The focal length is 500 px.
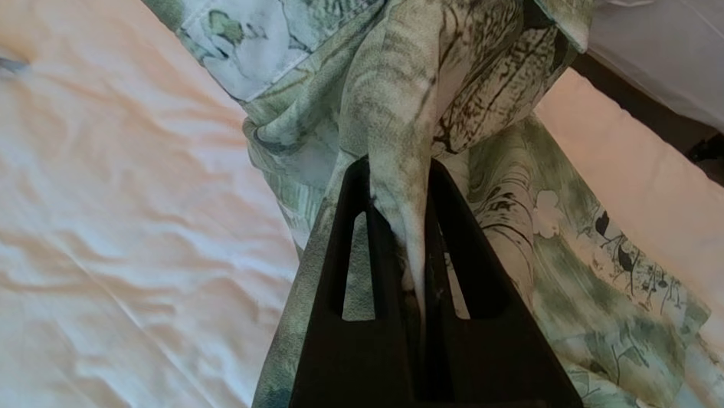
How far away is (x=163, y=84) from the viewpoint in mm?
522

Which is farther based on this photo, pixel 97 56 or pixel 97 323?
pixel 97 56

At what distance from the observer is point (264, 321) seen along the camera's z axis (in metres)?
0.42

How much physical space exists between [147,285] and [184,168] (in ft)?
0.40

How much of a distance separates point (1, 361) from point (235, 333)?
0.18 m

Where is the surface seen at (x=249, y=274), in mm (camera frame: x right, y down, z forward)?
(-101, 63, 441)

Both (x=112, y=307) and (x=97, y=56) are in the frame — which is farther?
(x=97, y=56)

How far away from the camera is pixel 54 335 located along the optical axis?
1.285ft

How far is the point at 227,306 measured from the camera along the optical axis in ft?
1.40

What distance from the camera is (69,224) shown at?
439mm

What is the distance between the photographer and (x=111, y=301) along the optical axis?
413 mm

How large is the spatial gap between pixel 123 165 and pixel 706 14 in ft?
3.26

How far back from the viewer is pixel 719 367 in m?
0.46

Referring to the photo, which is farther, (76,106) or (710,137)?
(710,137)

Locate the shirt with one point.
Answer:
(411,139)

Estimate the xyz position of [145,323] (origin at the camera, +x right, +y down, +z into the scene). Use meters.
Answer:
(-0.181, 0.100, 0.410)

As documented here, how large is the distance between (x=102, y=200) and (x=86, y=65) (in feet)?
0.56

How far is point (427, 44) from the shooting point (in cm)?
10.5
